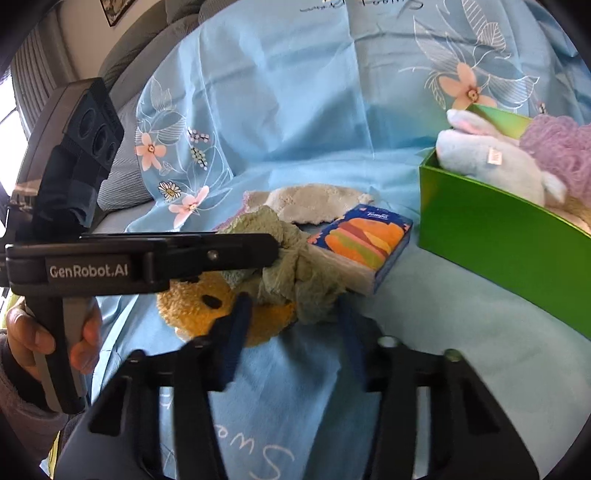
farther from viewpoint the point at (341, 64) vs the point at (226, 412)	The point at (341, 64)
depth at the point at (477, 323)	10.4 cm
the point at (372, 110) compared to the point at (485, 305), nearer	The point at (485, 305)
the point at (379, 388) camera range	6.5 cm
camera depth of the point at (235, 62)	27.3 cm
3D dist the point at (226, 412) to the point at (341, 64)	36.9 cm
